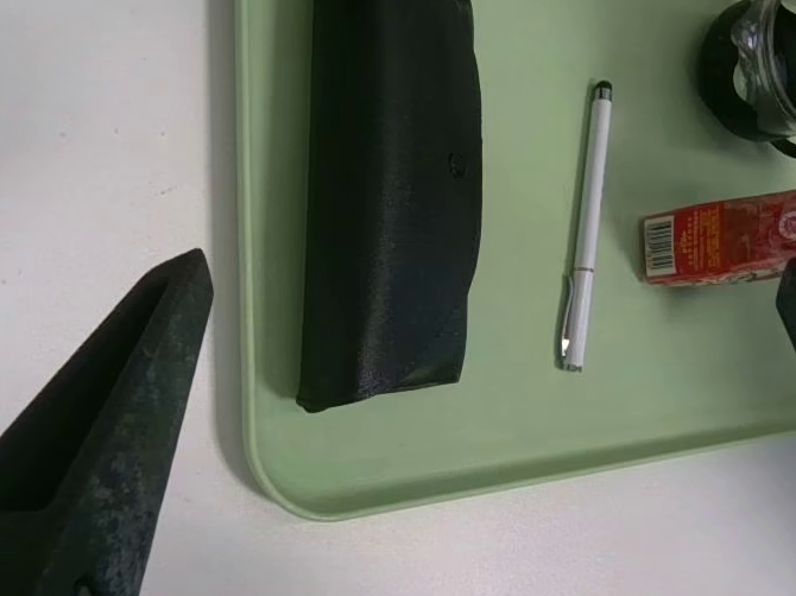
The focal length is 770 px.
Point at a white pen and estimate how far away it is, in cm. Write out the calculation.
Pixel: (589, 216)
Edge pixels: (569, 369), (607, 81)
Apparent size = sqrt((607 - 569)^2 + (369 - 81)^2) = 290 px
Actual size: about 13.8 cm
Distance = focal length * actual size / apparent size = 770 * 13.8 / 290 = 36.6 cm
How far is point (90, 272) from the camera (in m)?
0.246
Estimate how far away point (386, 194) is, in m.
0.259
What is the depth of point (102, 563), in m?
0.081
